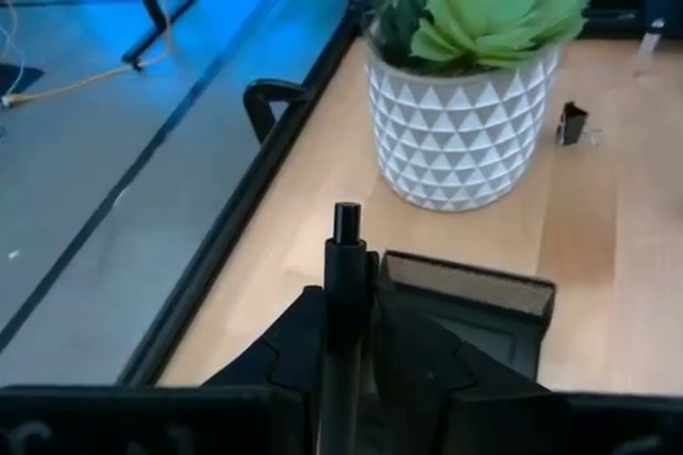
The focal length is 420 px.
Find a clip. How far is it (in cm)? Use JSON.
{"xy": [572, 125], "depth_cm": 34.1}
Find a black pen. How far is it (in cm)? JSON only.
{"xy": [344, 263], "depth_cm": 10.1}
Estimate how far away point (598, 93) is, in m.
0.377
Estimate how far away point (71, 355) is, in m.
1.327
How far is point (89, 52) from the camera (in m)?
2.524
